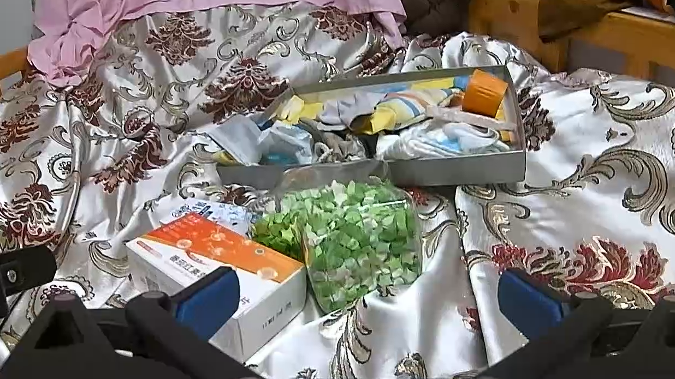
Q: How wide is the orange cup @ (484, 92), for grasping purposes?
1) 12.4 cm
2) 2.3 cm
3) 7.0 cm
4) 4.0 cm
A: 4
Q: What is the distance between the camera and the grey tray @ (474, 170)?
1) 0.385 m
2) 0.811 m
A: 1
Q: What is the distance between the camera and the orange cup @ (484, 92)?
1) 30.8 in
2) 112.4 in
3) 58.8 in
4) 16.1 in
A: 4
